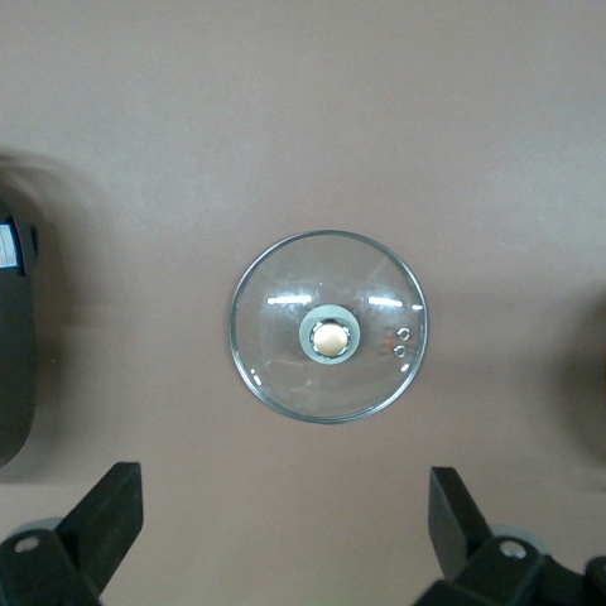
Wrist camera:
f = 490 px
Side offset from my fingertips to the lid at column 328, row 323?
23 mm right

What's the distance to the lid at column 328, row 323 from the camera position?
545 mm

wrist camera: gripper needs up or down to point at the lid at column 328, row 323?
Up

